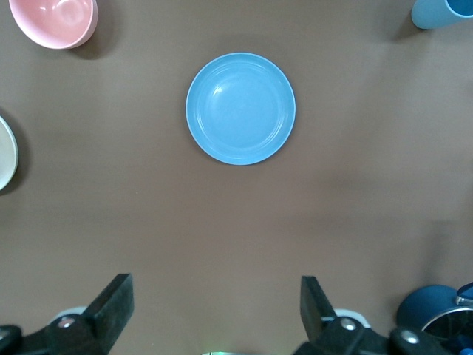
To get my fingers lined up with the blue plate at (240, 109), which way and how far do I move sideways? Right by 1.9 centimetres.
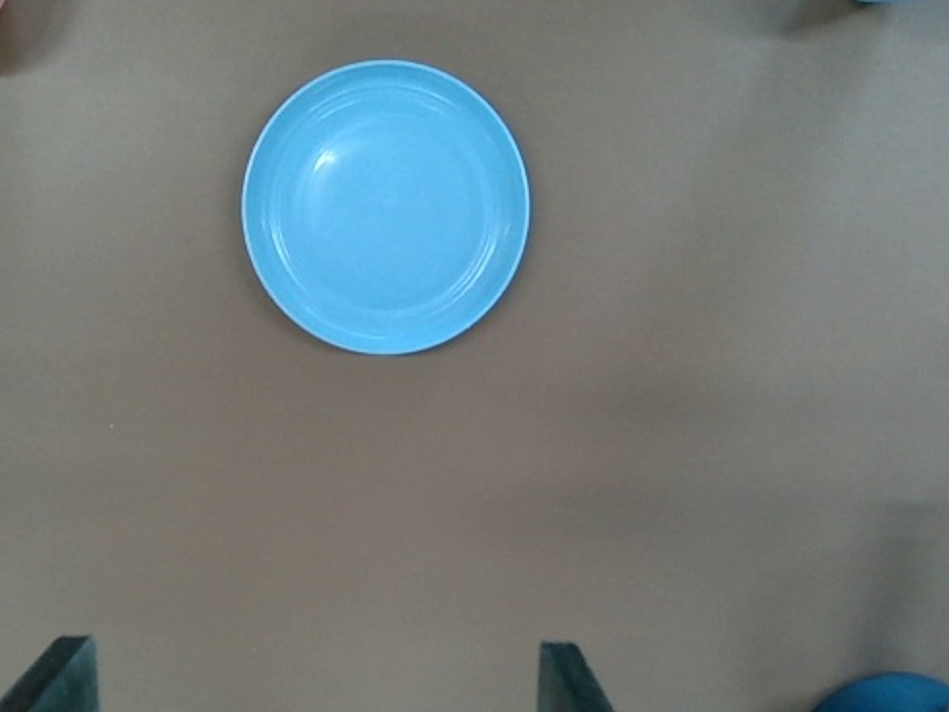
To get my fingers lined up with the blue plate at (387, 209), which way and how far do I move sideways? Right by 2.4 centimetres.
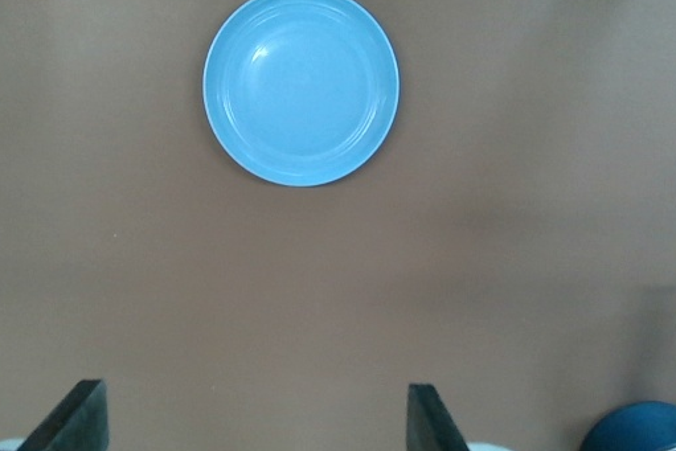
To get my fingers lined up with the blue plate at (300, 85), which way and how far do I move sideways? Right by 2.0 centimetres.
